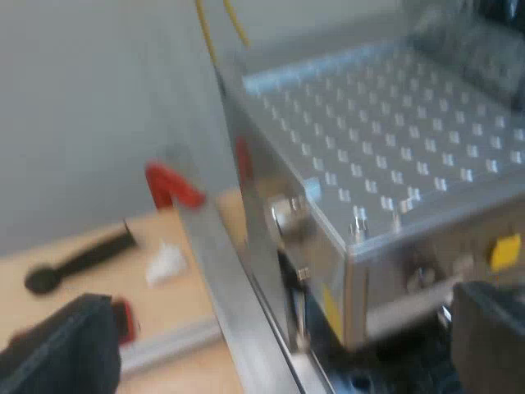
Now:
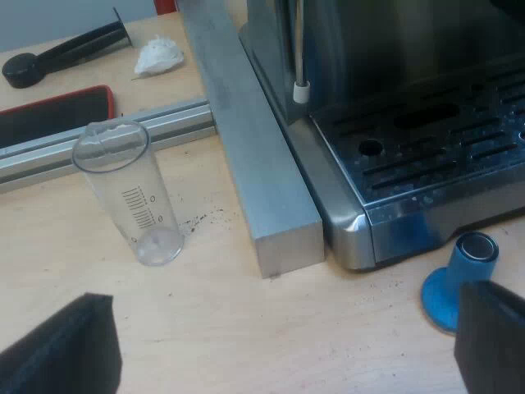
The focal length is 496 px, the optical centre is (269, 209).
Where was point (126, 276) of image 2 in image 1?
out of view
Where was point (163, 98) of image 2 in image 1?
[173, 305]
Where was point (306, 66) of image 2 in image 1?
[306, 323]
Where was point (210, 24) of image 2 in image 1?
[211, 240]
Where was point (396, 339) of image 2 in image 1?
out of view
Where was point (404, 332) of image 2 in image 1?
out of view
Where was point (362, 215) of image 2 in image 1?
out of view
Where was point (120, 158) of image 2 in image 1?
out of view
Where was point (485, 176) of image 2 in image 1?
out of view
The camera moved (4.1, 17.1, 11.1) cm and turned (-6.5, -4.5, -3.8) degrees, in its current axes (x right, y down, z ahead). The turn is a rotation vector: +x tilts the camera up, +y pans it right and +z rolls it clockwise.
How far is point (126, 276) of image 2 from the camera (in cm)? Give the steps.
Same point in image 1: out of view, so can't triangulate
Estimated depth ≈ 41.0 cm
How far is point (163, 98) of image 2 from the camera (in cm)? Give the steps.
Same point in image 1: (173, 305)
Lens distortion: small
With the camera's turn undone = (173, 305) rotated by (6.5, 4.5, 3.8) degrees = (210, 242)
Shift in y = 242 − 98 = 144 px
Pixels from centre = 242 − 209 = 33 px
Depth = (focal length × move down − pixels from centre × move ahead) ÷ shift = (496 × 17.1 − 33 × 11.1) ÷ 144 = (8481.6 − 366.3) ÷ 144 = 8115.3 ÷ 144 = 56.4 cm
